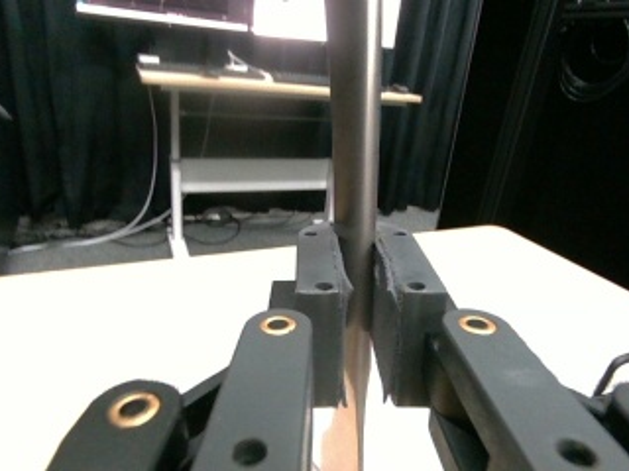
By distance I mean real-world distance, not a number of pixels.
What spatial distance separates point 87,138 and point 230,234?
71.8 cm

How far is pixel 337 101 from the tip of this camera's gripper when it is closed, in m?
0.044

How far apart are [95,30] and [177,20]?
35.9 cm

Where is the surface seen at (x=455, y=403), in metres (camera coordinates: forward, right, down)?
(0.070, 0.023, 0.027)

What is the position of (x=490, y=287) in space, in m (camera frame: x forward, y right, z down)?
(0.503, 0.207, 0.061)

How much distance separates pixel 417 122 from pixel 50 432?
234.2 cm

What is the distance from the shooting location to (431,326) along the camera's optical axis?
78 mm

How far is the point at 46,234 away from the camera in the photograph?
176.4 cm

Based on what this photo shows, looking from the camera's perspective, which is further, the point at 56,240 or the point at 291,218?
the point at 291,218

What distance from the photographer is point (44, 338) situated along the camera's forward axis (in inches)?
13.39

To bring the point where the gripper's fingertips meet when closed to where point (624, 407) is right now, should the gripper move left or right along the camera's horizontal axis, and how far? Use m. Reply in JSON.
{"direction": "right", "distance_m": 0.032}

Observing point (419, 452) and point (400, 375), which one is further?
point (419, 452)

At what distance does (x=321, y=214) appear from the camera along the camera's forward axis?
2307 mm

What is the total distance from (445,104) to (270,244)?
1.325 meters

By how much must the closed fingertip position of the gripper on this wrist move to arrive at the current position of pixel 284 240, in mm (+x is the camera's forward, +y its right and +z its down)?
(1868, -150, 15)

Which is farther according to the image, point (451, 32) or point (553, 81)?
point (451, 32)

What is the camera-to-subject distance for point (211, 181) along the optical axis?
179.0 cm

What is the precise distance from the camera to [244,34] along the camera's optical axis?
177.4 cm

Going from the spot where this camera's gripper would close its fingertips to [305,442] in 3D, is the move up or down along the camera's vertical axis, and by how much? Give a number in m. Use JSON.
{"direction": "down", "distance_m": 0.017}

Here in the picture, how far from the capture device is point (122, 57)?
66.33 inches

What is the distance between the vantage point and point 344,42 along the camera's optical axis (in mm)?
83

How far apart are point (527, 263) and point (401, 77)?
1.815 m

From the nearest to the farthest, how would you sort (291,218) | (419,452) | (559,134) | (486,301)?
1. (419,452)
2. (486,301)
3. (559,134)
4. (291,218)

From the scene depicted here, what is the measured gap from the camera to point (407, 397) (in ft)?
0.269

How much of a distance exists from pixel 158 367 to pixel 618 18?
1.452 m

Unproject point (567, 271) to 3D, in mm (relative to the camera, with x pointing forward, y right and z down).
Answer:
(565, 334, 48)

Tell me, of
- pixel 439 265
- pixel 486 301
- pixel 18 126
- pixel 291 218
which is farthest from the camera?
pixel 291 218
